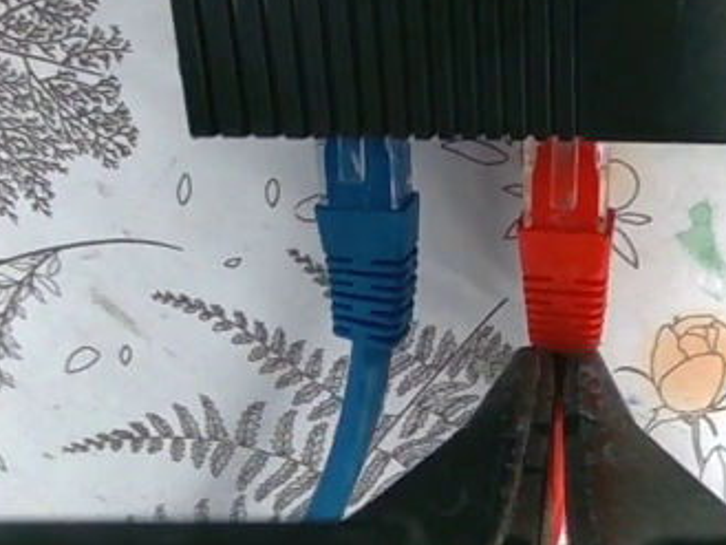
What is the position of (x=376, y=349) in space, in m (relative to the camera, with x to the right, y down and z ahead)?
(0.003, 0.012, 0.153)

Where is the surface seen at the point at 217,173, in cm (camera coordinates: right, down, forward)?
(-2.3, -1.7, 16.6)

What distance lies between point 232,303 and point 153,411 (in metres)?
0.03

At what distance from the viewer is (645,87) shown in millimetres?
108

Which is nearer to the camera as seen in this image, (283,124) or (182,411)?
(283,124)

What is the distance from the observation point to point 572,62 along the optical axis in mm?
109

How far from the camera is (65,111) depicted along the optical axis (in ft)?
0.56

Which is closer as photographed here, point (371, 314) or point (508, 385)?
point (508, 385)

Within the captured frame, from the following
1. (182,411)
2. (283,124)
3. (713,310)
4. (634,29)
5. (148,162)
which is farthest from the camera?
(182,411)

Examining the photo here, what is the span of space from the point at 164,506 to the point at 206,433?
2.2 cm

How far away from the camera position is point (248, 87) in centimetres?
12.5

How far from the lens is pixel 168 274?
17.8 cm

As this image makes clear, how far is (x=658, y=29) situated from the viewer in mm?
105

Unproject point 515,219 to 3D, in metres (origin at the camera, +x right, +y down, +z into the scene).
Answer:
(0.025, -0.009, 0.152)

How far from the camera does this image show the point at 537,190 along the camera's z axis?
131 millimetres

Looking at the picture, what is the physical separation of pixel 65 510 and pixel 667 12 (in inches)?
6.38

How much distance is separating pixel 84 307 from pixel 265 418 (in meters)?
0.04

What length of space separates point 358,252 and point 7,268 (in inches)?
2.92

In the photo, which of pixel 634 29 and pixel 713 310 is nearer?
pixel 634 29

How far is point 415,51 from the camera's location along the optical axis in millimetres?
115

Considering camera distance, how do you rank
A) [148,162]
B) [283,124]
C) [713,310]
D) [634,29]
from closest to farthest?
[634,29] → [283,124] → [713,310] → [148,162]

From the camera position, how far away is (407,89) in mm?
119

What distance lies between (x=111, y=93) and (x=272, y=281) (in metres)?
0.04
